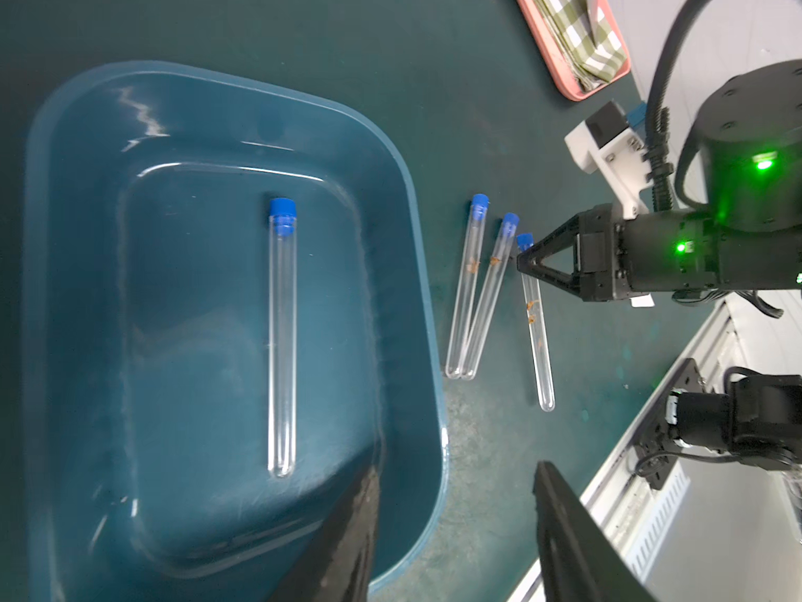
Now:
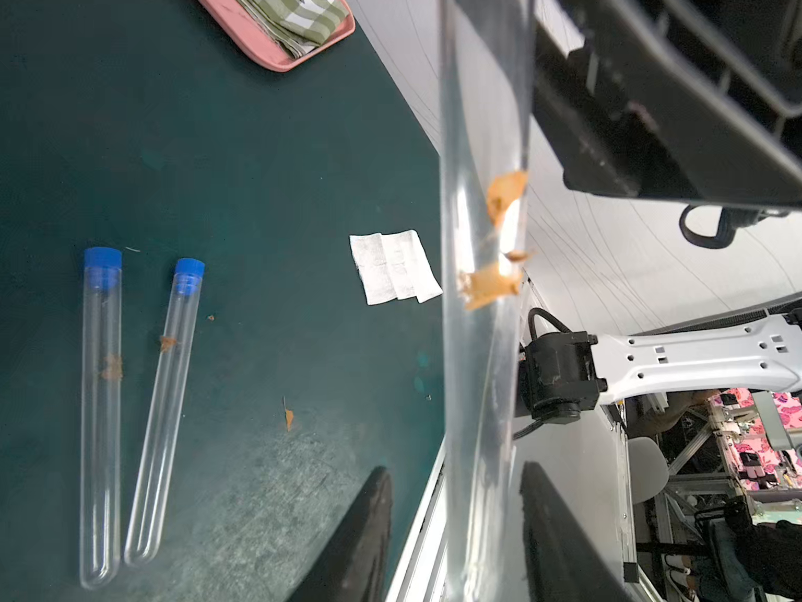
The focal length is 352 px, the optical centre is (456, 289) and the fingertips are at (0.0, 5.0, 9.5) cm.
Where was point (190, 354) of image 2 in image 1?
[503, 274]
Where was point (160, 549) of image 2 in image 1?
[474, 376]
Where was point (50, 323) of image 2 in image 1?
[455, 230]
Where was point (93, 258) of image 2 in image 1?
[477, 200]
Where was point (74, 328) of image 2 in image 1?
[462, 237]
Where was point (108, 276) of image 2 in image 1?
[481, 212]
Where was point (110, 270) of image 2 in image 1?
[483, 209]
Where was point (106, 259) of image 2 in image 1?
[482, 202]
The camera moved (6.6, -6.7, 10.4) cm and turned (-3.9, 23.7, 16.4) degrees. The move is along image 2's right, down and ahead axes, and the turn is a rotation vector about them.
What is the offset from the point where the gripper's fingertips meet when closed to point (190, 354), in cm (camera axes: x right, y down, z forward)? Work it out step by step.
Match in image 1: (503, 274)
Lens distortion: small
Corrected for the turn = (503, 274) rotated by (3.9, -23.7, -16.4) degrees = (346, 257)
Parallax in x = 346 - 190 = 156 px
Pixels from centre = 346 - 456 = -110 px
Depth = (focal length * move right - pixels from centre * move ahead) / parallax = (352 * 6.6 - (-110) * 10.4) / 156 = (2323.2 - (-1144)) / 156 = 3467.2 / 156 = 22.2 cm
Right of the camera ≈ -16.8 cm
Down from the camera ≈ 3.9 cm
From the fingertips = (right, down, depth) - fingertips = (-16.8, 3.9, 22.2) - (0.0, 5.0, 9.5) = (-16.8, -1.1, 12.7) cm
Would closing now pinch that exact spot? no
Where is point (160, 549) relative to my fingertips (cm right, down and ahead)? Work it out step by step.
Match in image 1: (474, 376)
Lens distortion: small
Corrected for the turn = (474, 376) rotated by (3.9, -23.7, -16.4) degrees = (348, 367)
Parallax in x = 348 - 160 = 188 px
Pixels from centre = 348 - 456 = -108 px
Depth = (focal length * move right - pixels from centre * move ahead) / parallax = (352 * 6.6 - (-108) * 10.4) / 188 = (2323.2 - (-1123.2)) / 188 = 3446.4 / 188 = 18.3 cm
Right of the camera ≈ -15.4 cm
Down from the camera ≈ 12.7 cm
From the fingertips = (right, down, depth) - fingertips = (-15.4, 12.7, 18.3) - (0.0, 5.0, 9.5) = (-15.4, 7.7, 8.8) cm
Would closing now pinch that exact spot? no
